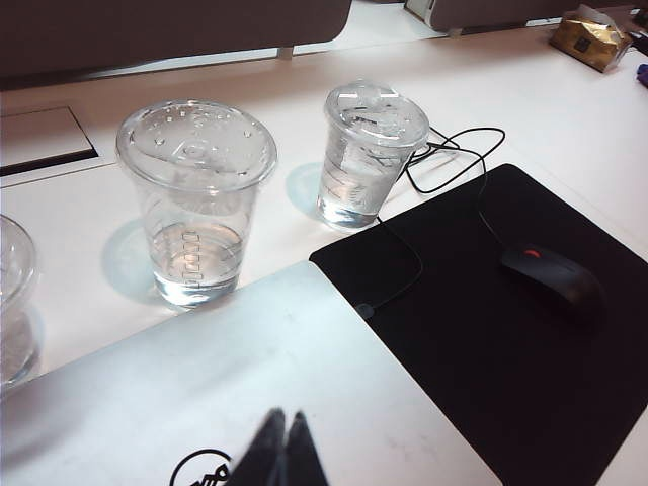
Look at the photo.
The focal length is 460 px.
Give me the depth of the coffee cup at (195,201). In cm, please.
Close to 27.8 cm.
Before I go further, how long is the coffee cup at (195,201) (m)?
Around 0.146 m long.
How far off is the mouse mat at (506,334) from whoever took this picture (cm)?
42.3 cm or so.
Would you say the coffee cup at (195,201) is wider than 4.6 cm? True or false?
true
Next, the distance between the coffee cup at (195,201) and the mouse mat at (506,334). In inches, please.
11.9 in or so.
